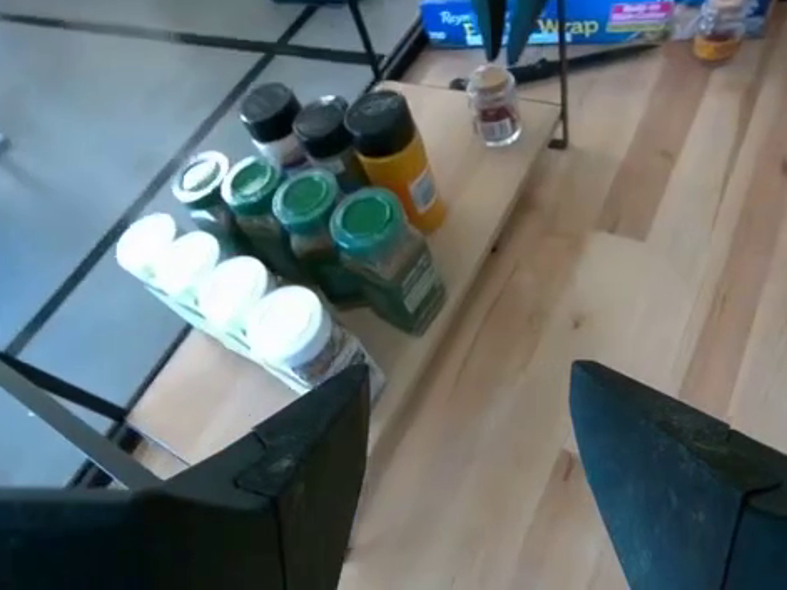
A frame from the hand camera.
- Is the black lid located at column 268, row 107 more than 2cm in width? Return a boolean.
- True
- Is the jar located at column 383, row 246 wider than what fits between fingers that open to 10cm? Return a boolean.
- False
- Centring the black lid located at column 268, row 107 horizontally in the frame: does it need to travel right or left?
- Right.
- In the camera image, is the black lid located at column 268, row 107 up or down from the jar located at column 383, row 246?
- Up.
